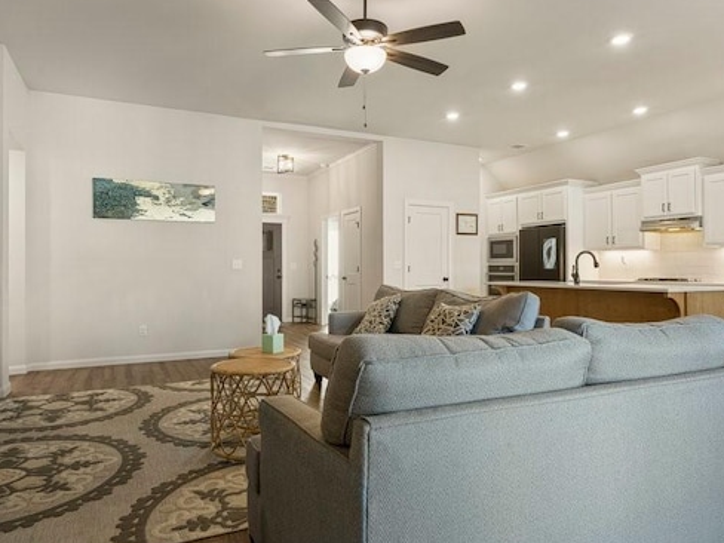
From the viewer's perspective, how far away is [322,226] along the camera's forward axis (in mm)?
9150

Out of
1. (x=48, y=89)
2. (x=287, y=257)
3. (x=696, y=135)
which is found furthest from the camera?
(x=287, y=257)

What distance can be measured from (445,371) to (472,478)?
0.26m

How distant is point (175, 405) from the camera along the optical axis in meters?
3.90

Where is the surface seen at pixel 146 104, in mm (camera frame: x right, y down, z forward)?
(-2468, -1913, 5608)

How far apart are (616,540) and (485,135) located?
20.6ft

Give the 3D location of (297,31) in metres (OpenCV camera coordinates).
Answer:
(-0.51, -1.91, 3.88)

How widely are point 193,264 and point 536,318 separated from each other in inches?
167

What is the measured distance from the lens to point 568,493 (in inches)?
53.2

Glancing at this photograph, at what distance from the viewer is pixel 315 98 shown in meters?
5.40

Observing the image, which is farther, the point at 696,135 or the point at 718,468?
the point at 696,135

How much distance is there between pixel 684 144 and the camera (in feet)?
20.6

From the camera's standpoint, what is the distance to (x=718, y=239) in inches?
231

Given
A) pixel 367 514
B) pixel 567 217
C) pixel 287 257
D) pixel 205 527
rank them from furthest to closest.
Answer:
pixel 287 257, pixel 567 217, pixel 205 527, pixel 367 514

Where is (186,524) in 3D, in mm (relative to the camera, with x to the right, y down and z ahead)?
(-754, 1084, 2151)

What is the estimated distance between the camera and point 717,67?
15.0ft

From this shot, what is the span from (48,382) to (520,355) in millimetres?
4850

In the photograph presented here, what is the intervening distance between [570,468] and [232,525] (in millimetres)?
1486

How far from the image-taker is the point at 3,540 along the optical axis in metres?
2.03

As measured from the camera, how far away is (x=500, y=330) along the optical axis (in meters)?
2.85

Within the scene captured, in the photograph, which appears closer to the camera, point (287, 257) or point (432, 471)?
point (432, 471)

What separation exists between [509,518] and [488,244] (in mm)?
8147

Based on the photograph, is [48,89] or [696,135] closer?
[48,89]
